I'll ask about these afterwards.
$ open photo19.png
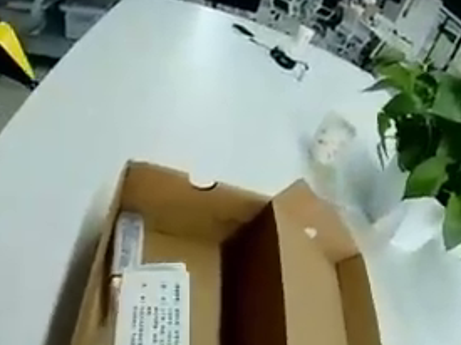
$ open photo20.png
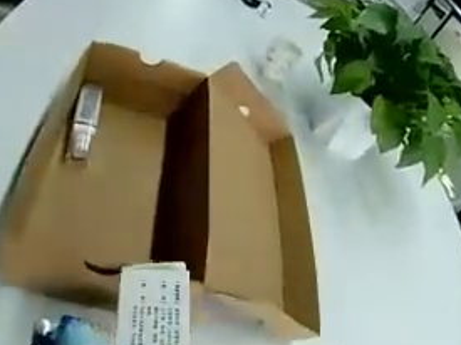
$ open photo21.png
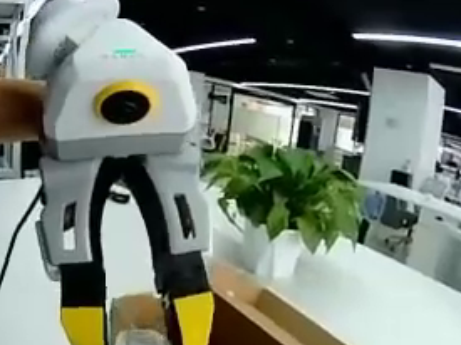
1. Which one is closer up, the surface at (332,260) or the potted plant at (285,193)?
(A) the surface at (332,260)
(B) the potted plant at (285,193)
B
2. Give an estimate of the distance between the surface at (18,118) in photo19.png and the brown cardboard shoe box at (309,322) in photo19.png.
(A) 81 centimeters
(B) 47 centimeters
B
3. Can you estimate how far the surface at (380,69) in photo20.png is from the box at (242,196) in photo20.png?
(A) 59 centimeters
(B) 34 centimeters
B
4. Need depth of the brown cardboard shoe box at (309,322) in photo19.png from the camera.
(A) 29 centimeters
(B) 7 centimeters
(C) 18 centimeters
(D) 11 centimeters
A
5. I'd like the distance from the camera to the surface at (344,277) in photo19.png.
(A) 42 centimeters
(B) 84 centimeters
A
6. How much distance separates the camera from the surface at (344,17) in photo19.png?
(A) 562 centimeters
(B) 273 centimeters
A
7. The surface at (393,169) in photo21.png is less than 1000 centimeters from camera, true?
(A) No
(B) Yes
B
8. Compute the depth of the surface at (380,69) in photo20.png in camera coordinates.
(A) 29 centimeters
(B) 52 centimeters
B
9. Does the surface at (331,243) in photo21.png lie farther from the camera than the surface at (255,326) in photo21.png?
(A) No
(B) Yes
B
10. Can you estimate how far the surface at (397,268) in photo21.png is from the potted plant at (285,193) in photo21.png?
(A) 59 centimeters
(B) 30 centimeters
A
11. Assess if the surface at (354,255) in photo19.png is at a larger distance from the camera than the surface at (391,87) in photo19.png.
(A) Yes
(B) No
B
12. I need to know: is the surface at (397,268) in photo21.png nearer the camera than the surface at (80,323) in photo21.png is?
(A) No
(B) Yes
A
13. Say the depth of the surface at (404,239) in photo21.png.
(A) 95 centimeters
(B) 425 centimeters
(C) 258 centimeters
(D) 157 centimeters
B
